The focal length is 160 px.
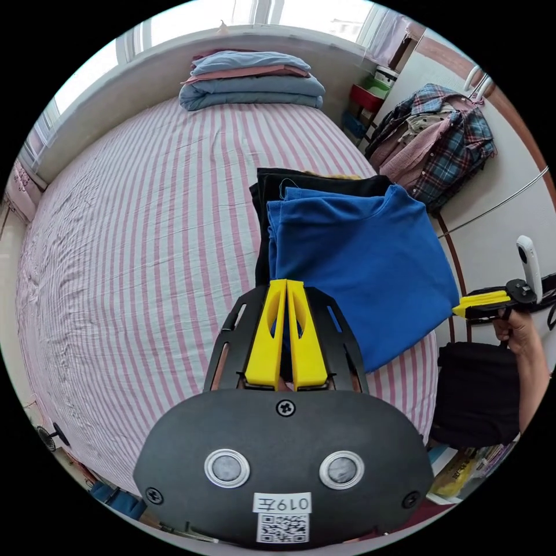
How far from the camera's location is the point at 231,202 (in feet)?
0.752

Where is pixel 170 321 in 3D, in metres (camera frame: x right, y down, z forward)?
(-0.153, 0.055, 0.191)

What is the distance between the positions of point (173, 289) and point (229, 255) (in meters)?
0.094

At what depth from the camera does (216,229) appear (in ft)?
0.721

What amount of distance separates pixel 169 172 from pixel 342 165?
343 mm

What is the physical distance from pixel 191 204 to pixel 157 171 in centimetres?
15.3

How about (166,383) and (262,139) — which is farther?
(262,139)

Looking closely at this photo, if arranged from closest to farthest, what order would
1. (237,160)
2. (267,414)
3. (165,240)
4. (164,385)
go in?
(267,414) < (164,385) < (165,240) < (237,160)

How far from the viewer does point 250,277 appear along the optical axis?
0.210 m

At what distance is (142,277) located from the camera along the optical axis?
7.73 inches

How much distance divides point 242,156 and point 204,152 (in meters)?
0.088

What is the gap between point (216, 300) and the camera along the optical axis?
0.201 metres

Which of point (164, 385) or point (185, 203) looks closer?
point (164, 385)

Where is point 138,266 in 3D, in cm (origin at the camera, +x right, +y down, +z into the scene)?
(-22.8, -2.5, 19.9)

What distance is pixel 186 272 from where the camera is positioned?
0.673 ft

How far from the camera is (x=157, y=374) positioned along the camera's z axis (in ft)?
0.567

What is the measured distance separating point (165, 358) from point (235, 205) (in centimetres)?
24.8

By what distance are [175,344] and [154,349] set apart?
0.132 ft

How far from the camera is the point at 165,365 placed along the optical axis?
177 mm

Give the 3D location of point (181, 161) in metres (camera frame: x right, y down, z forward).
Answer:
(-0.203, -0.246, 0.239)

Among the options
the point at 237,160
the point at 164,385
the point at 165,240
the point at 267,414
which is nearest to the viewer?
the point at 267,414

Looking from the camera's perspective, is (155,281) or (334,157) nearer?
(155,281)

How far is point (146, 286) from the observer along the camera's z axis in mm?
195
